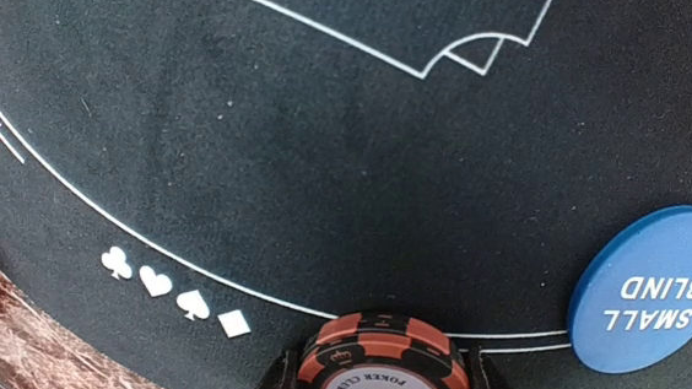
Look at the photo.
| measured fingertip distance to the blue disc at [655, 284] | 2.7 in |
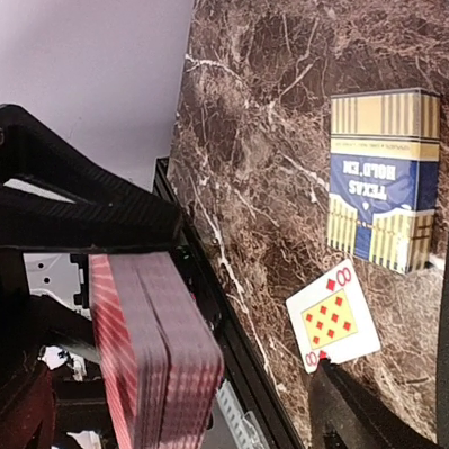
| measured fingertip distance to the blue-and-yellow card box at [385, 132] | 6.0 in |
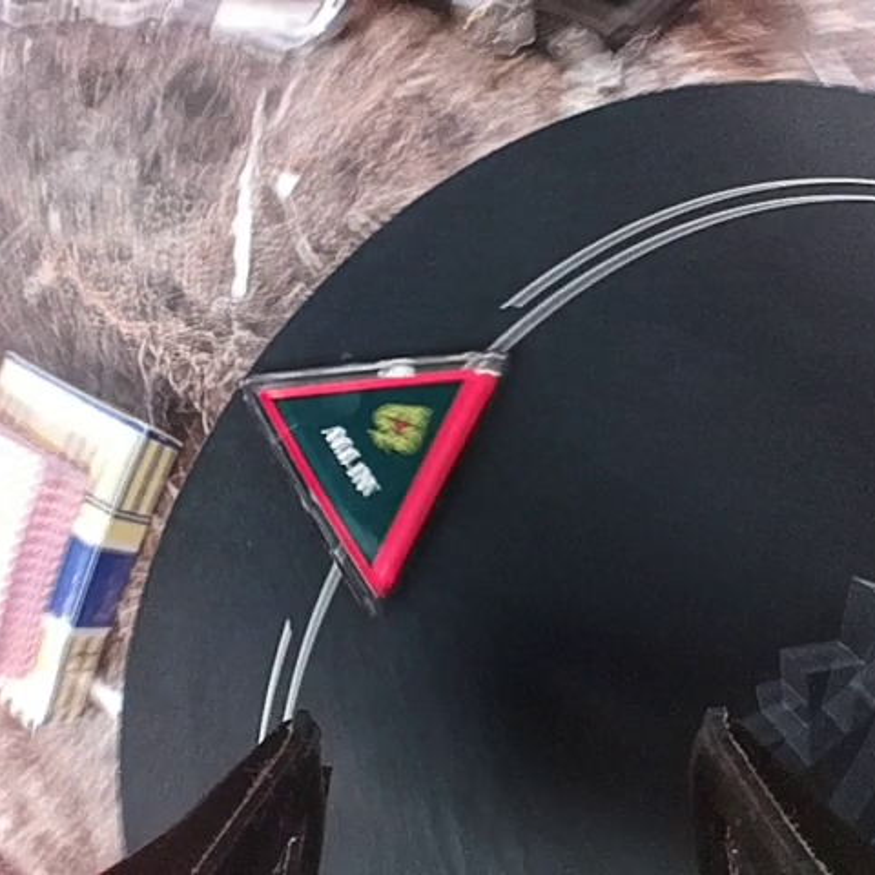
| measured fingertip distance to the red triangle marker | 3.4 in |
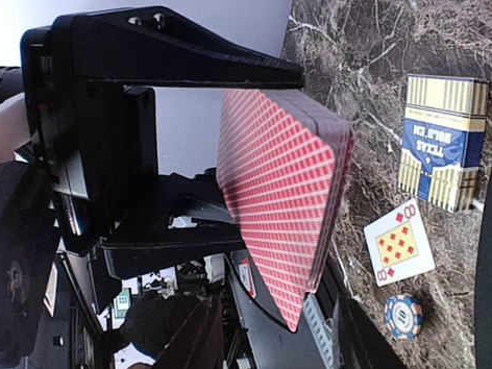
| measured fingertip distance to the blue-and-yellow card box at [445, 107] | 7.3 in |
